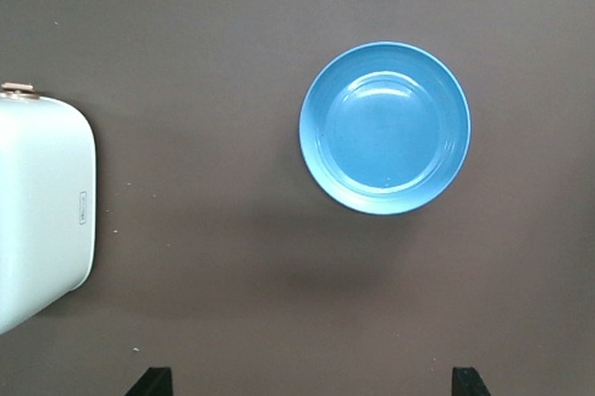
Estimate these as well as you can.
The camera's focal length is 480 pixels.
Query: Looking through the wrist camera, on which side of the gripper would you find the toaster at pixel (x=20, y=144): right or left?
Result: left
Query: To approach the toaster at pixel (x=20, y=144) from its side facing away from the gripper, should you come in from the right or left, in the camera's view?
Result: left
